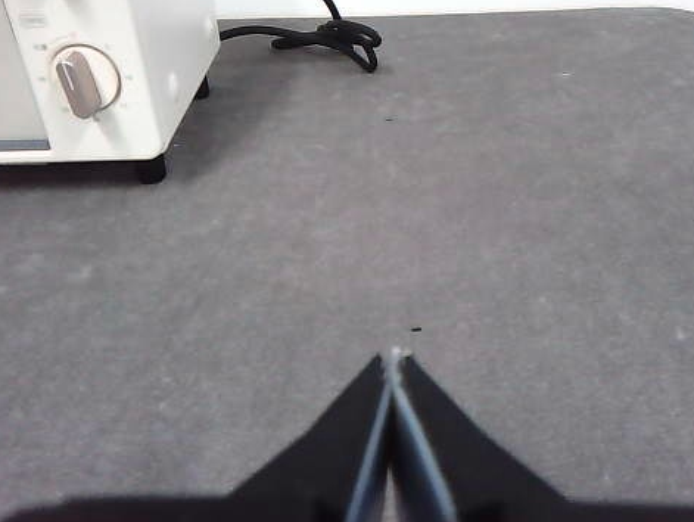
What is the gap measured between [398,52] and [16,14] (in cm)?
37.1

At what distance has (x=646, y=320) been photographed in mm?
313

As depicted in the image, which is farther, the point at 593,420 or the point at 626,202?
the point at 626,202

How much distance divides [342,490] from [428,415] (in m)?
0.024

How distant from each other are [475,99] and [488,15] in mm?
248

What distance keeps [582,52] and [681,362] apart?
1.389 ft

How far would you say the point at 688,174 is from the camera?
42.5 centimetres

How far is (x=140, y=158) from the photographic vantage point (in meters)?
0.410

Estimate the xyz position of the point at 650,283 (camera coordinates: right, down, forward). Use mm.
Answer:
(158, 12, 336)

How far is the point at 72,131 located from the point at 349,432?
354 mm

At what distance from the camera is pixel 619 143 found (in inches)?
18.37

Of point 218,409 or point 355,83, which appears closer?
point 218,409

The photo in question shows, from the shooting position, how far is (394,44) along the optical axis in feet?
2.172

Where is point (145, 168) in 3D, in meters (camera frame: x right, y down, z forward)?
(-0.127, -0.058, 0.429)

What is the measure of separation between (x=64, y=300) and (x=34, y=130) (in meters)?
0.116

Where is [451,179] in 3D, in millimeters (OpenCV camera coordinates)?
(69, -54, 435)

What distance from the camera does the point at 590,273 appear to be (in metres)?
0.346

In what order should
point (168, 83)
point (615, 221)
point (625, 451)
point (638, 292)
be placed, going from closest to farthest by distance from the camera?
1. point (625, 451)
2. point (638, 292)
3. point (615, 221)
4. point (168, 83)

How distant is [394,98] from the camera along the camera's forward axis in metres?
0.551

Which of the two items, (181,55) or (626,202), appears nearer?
(626,202)

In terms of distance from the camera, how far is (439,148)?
0.473 metres

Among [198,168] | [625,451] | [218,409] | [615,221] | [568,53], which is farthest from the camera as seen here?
[568,53]

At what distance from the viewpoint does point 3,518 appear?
0.247 m
